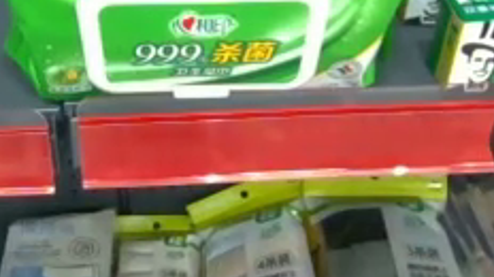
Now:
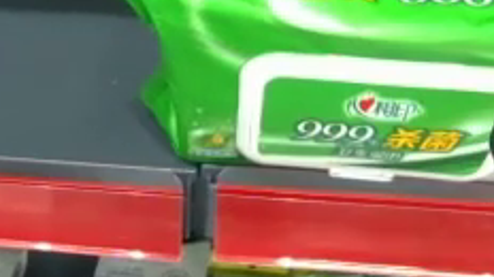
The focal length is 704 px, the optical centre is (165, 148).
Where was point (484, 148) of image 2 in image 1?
[296, 56]
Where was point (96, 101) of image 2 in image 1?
out of view
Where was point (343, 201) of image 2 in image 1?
[190, 120]
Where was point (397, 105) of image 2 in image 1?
[214, 21]
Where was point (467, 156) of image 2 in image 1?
[285, 64]
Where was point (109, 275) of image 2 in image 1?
[19, 250]
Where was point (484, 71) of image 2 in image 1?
out of view
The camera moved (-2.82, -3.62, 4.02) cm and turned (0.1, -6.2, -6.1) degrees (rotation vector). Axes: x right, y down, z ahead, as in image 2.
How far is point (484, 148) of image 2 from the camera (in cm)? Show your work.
Same point in image 1: (296, 56)
Lens distortion: small
Without the rotation = (296, 56) rotated by (-0.1, 6.2, 6.1) degrees = (386, 74)
Disparity in x = 386 - 484 = -98 px
Pixels from centre = 386 - 165 = 221 px
Depth = (focal length × move right - pixels from centre × move ahead) / disparity = (704 × (-2.82) - 221 × 4.02) / (-98) = (-1985.28 - 888.42) / (-98) = -2873.7 / (-98) = 29.3 cm
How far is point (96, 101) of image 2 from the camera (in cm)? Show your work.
Same point in image 1: out of view, so can't triangulate
Depth by eye ≈ 38.7 cm
